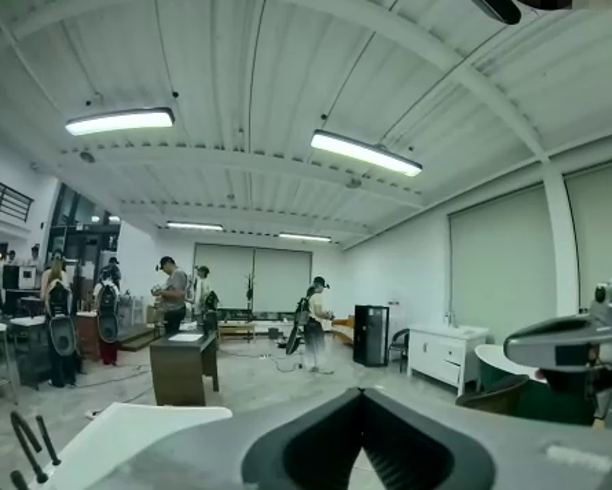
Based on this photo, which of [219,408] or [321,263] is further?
[321,263]

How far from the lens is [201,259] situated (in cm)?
501.6

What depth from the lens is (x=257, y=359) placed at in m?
3.439

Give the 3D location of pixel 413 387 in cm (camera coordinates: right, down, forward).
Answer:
(129.1, 178.2, 196.4)

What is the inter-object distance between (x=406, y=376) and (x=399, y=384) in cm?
32.9

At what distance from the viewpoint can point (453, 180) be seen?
235.8 cm

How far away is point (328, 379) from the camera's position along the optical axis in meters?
2.495

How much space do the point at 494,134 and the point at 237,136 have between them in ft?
8.852

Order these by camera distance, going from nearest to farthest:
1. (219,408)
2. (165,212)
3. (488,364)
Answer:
(219,408), (488,364), (165,212)

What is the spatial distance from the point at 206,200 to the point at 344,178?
266.8 cm

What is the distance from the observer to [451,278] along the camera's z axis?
249.2cm

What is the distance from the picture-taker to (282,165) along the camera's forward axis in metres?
2.559

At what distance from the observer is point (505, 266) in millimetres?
1715

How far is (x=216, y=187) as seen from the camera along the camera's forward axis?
11.339ft

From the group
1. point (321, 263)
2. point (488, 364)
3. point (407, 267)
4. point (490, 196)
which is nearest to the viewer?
point (488, 364)

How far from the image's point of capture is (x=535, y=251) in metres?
1.377

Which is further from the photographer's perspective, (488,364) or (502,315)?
(502,315)

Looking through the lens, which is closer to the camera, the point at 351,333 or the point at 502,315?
the point at 502,315

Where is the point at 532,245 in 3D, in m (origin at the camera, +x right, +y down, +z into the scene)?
(2.392, -0.105, 1.416)

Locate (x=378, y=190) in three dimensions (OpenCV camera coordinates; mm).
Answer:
(989, -787, 2766)

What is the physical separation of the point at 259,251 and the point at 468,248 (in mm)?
4427

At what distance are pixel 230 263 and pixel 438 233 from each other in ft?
14.853

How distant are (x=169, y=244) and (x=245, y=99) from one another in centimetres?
451.3
